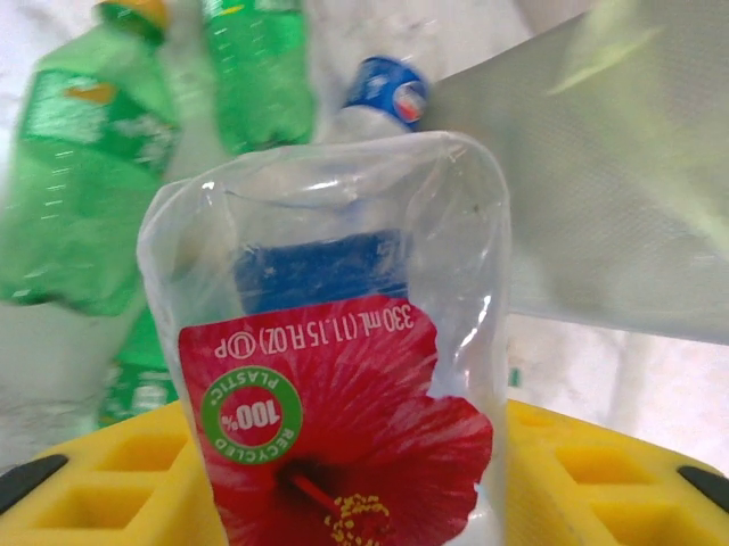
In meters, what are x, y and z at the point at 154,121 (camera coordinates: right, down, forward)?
(-0.099, -0.071, 0.210)

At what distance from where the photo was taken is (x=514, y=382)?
521 millimetres

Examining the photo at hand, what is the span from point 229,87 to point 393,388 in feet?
0.750

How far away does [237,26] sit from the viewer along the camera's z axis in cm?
23.6

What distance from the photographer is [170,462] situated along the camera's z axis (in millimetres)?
72

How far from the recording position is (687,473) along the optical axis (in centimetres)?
6.0

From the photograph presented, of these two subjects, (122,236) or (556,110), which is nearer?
(122,236)

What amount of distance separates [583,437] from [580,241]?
21.1 cm

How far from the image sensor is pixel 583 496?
0.057m

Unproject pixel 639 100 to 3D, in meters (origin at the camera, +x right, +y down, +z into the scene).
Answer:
(0.130, -0.080, 0.208)

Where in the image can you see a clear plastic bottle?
(332, 286)

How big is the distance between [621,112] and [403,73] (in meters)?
0.151

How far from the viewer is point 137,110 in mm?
201

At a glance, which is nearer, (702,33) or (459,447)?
(459,447)

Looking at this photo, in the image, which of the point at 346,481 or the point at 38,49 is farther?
the point at 38,49

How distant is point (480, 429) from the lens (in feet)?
0.220

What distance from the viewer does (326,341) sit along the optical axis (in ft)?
0.207

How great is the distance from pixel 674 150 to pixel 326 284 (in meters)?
0.203
